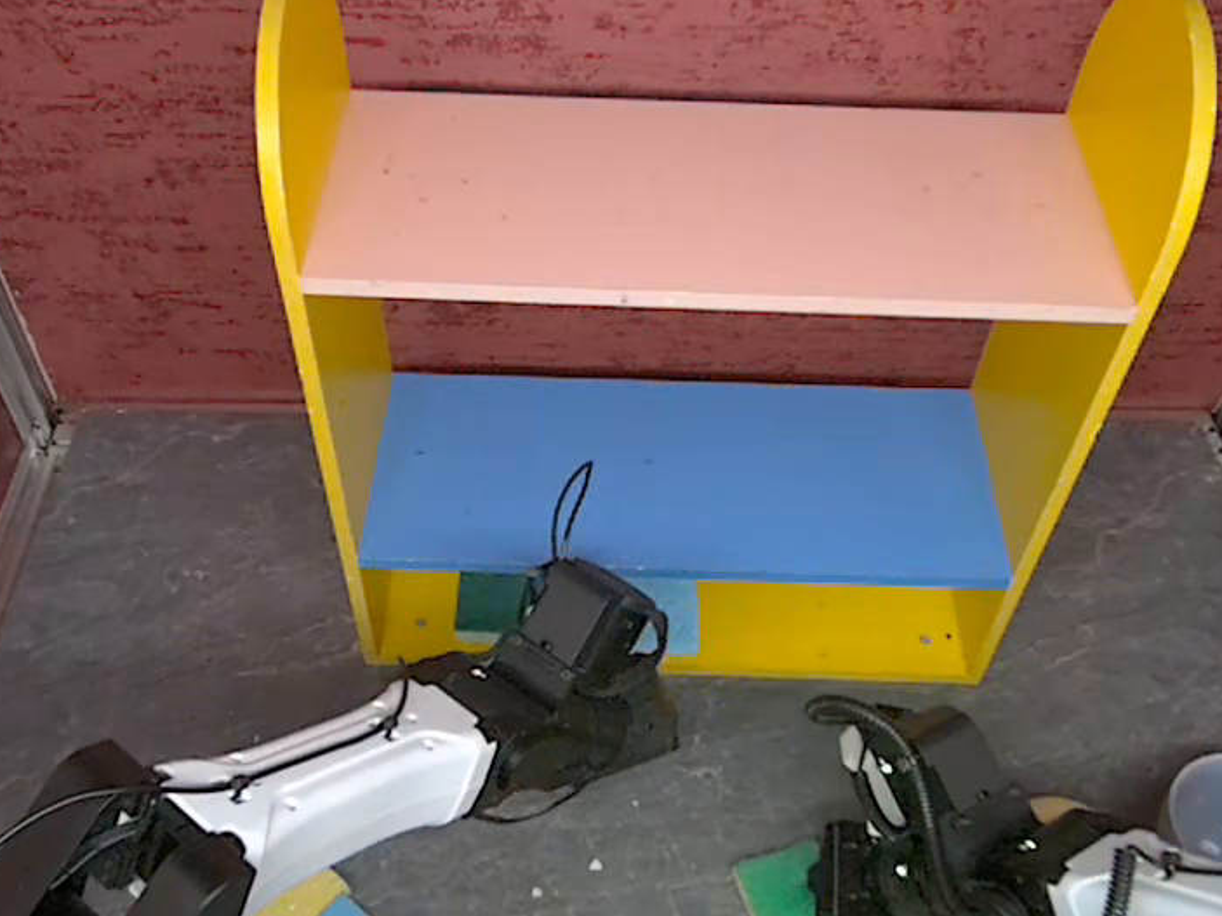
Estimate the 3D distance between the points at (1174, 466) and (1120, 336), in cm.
52.1
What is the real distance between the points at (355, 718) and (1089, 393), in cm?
49.3
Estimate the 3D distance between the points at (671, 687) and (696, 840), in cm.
13.6
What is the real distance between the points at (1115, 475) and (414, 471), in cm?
67.4
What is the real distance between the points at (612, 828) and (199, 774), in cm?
49.2
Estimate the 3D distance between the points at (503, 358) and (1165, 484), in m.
0.644
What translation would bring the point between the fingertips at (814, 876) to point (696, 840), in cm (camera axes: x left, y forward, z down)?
8.3, 3.4, -1.9
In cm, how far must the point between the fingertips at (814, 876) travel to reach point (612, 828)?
15.5
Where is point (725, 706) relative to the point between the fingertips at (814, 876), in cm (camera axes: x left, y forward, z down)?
5.0, 12.9, -10.7
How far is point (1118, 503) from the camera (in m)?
1.182
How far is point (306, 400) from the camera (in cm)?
81.3
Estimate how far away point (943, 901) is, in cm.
69.2
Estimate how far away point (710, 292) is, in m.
0.739
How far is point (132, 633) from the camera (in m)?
1.074
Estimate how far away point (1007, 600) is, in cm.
95.3
